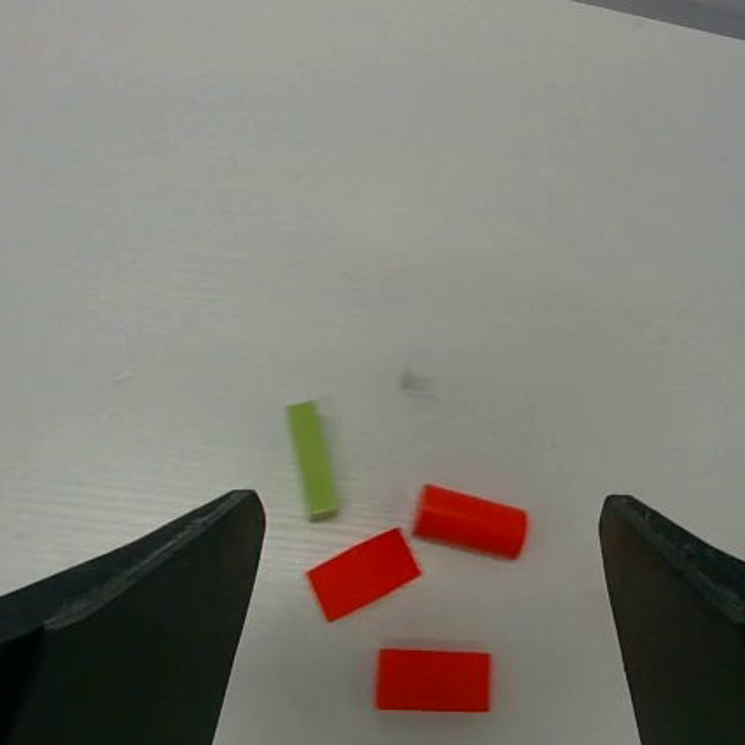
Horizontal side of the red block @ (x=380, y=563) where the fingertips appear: right
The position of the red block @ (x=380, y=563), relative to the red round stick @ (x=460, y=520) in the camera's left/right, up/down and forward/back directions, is 1.4 inches to the left, 0.7 inches down and 0.3 inches back.
